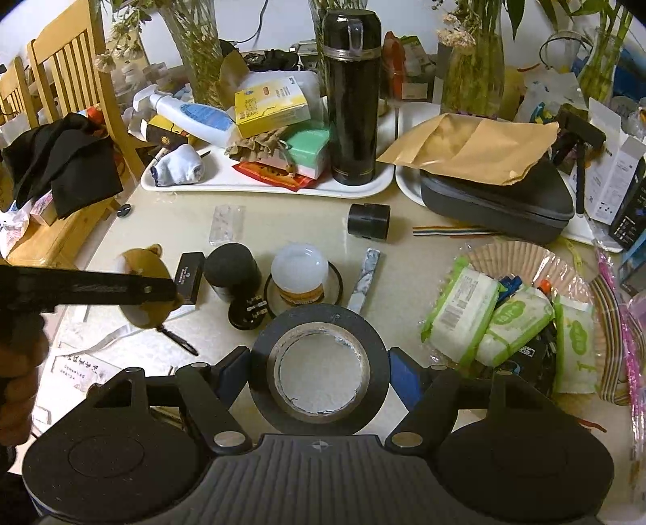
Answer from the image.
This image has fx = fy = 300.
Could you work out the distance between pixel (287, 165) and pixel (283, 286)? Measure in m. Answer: The distance from pixel (287, 165) to pixel (283, 286) is 0.199 metres.
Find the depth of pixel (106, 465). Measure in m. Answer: Looking through the camera, pixel (106, 465) is about 0.038 metres away.
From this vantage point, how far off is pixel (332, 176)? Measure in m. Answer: Along the camera's viewing axis, pixel (332, 176) is 0.421 metres out.
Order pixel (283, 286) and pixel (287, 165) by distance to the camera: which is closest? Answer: Looking at pixel (283, 286) and pixel (287, 165), what sits nearer the lens is pixel (283, 286).
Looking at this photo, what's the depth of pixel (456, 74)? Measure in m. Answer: The estimated depth of pixel (456, 74) from the camera is 0.359 metres.
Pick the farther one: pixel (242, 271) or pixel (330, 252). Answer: Between pixel (242, 271) and pixel (330, 252), the more distant from the lens is pixel (330, 252).
